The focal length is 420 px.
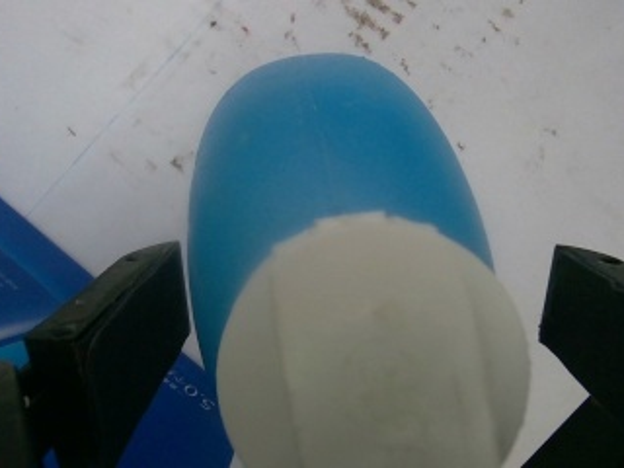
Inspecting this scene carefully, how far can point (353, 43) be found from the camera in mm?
224

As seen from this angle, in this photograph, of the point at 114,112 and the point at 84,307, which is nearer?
the point at 84,307

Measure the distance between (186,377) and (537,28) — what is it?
0.26 m

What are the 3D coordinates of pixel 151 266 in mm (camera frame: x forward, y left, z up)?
(87, 33, -7)

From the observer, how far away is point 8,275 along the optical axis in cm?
17.5

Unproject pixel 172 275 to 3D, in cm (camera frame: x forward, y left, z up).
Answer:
(9.4, 3.1, -0.9)

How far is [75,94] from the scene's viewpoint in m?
0.22

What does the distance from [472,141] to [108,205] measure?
200 mm

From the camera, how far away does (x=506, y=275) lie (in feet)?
0.76

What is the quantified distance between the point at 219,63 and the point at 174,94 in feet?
0.10

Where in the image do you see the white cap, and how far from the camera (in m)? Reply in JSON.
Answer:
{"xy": [377, 342], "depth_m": 0.037}

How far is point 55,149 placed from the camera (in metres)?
0.23

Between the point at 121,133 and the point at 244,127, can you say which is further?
the point at 121,133

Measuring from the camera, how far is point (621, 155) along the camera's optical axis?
9.03 inches

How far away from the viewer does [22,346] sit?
5.85 inches

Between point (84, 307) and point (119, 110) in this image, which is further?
point (119, 110)

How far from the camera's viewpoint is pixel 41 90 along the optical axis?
22.3 centimetres
